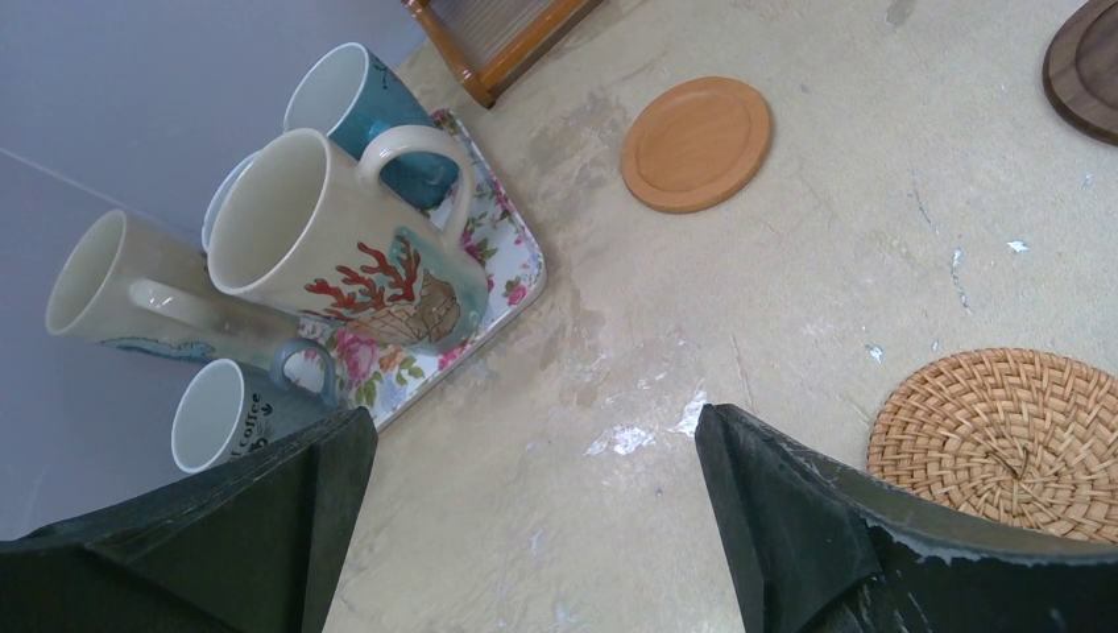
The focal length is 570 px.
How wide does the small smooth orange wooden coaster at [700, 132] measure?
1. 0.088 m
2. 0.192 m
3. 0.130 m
1
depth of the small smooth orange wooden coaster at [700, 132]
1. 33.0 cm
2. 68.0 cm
1
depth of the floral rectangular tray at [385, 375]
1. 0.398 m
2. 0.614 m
1
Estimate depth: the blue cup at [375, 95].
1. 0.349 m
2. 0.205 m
1
